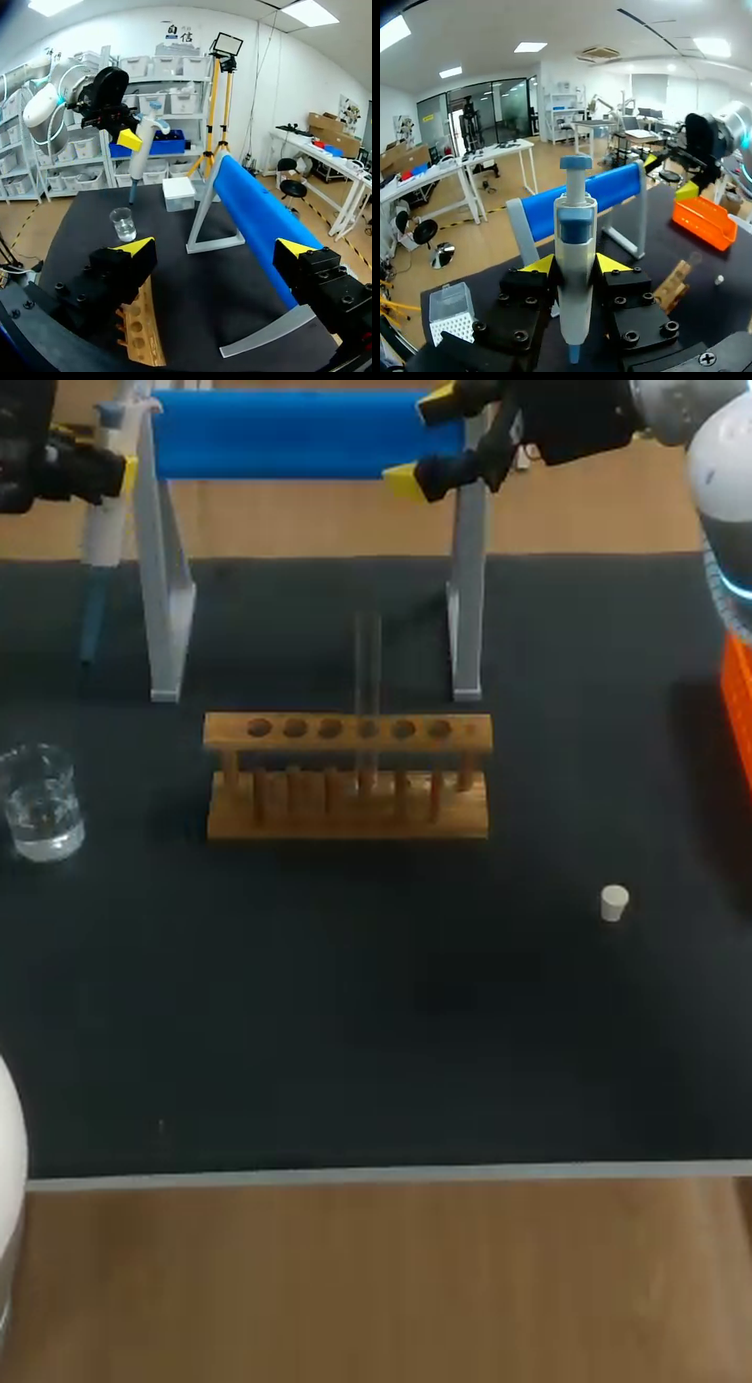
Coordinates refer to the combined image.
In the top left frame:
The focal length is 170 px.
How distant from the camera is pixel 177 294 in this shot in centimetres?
31.9

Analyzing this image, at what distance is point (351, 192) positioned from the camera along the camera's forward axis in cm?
96.4

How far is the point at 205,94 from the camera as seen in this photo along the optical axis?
1868 millimetres

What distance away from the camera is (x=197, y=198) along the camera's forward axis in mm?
596

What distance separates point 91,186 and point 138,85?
4.429ft

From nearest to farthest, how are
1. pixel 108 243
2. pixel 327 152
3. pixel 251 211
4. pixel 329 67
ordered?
pixel 251 211 < pixel 108 243 < pixel 327 152 < pixel 329 67

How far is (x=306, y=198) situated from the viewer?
1905 millimetres

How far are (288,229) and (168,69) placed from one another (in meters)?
1.817

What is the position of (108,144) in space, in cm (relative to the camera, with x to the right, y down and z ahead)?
(-86.4, -43.9, 166.3)

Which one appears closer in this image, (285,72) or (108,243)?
(108,243)

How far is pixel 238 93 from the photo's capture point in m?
2.073

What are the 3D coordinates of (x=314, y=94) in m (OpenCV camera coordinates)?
(2.379, -1.791, 2.131)

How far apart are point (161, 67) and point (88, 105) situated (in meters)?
1.569

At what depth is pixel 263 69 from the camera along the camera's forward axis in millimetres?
1907

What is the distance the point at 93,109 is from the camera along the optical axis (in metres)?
0.247

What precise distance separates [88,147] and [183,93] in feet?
3.946

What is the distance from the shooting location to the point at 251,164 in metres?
2.631

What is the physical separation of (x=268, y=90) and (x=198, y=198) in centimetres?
248.2

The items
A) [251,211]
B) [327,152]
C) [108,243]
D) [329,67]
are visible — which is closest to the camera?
[251,211]

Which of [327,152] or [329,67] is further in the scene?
[329,67]

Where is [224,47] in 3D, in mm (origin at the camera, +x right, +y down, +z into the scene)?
(290, -1310, 1142)

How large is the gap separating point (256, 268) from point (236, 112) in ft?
7.664

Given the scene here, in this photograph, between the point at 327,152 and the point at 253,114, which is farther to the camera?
the point at 253,114
